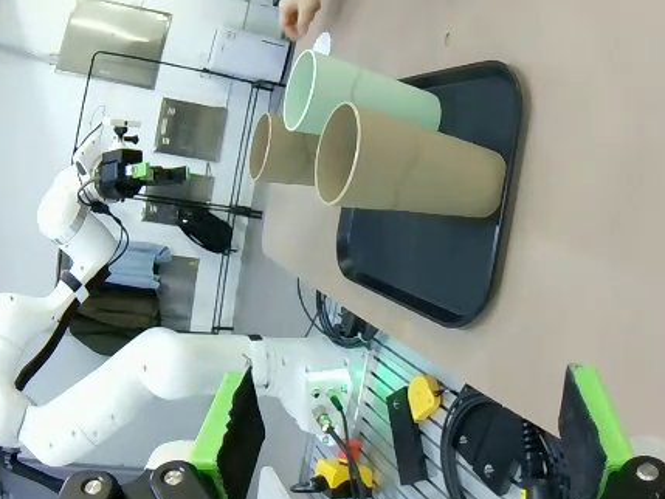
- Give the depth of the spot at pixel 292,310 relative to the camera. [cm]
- 341.7 cm
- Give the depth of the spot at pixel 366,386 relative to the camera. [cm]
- 98.4 cm
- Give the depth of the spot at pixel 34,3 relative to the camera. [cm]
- 352.6 cm
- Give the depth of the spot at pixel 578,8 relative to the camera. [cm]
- 42.0 cm
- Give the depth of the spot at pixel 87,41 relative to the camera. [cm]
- 369.8 cm
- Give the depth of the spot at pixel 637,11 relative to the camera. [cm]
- 36.1 cm
